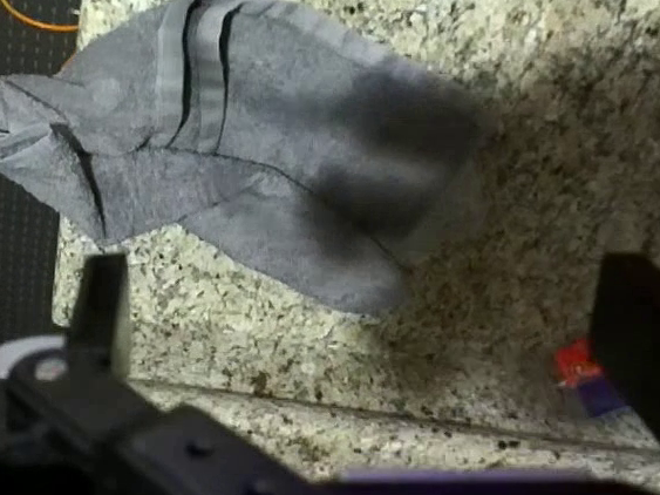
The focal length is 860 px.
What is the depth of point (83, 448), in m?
0.10
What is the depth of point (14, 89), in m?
0.67
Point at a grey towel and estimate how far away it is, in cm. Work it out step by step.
Pixel: (235, 123)
Opposite edges: (26, 75), (472, 199)
Size in the image = √((472 − 26)² + (199 − 75)²) = 463 px
Real size ≈ 38.0 cm
Distance from the camera = focal length × real size ÷ size in the image = 860 × 38.0 ÷ 463 = 70.6 cm
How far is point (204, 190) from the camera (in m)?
0.68
